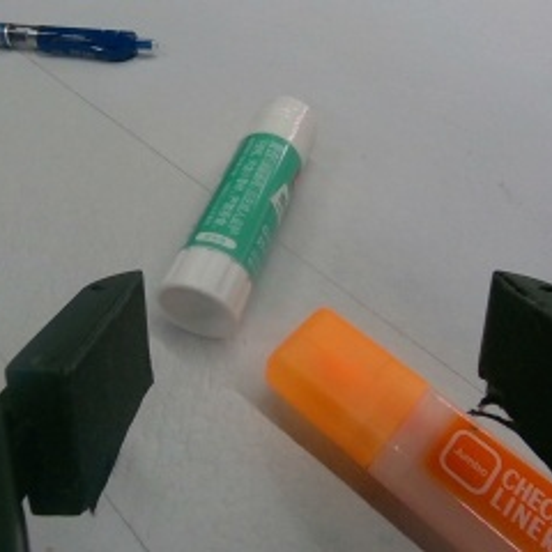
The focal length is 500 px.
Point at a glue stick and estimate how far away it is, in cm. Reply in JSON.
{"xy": [205, 290], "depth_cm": 13.7}
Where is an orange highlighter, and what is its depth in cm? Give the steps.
Location: (472, 488)
Edges: (412, 507), (475, 425)
Size in pixels = sqrt((475 - 412)**2 + (507 - 425)**2) = 103 px
Actual size ~ 2.5 cm
Depth = focal length * actual size / size in pixels = 500 * 2.5 / 103 = 12.1 cm
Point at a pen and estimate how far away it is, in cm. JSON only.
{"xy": [104, 44], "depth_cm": 25.1}
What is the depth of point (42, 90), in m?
0.237
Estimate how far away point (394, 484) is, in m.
0.118
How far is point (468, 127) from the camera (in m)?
0.226
